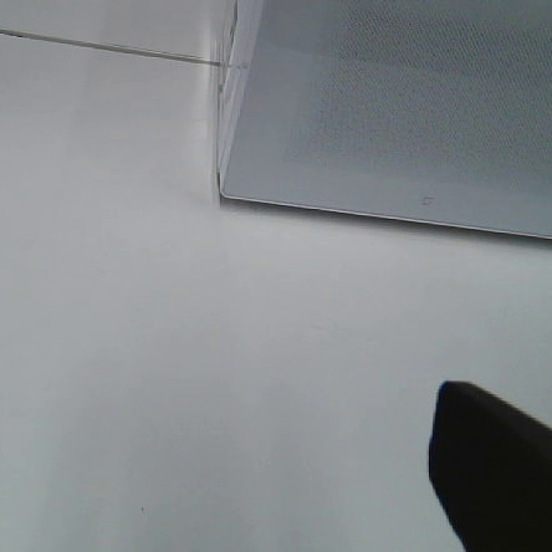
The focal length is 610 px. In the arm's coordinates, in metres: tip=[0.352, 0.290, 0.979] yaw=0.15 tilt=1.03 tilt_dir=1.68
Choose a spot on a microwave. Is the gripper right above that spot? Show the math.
Microwave: pixel (414, 112)
Going straight down, the gripper lands: below the image
Offset right in the image ≈ 0.171 m
Offset up in the image ≈ 0.303 m
Image right, in the arm's axes = (cos(yaw), sin(yaw)) = (cos(0.15), sin(0.15)) = (0.989, 0.149)
Image up, in the arm's axes = (-sin(yaw), cos(yaw)) = (-0.149, 0.989)
Move = offset right × image right + offset up × image up = 0.171 × (0.989, 0.149) + 0.303 × (-0.149, 0.989) = (0.124, 0.325) m
Target = tip + move = (0.352, 0.290) + (0.124, 0.325) = (0.476, 0.615) m
Distance to move = √(0.124² + 0.325²) = 0.348 m
Lined up (within 0.02 m)? 0.348 ≥ 0.02, so no
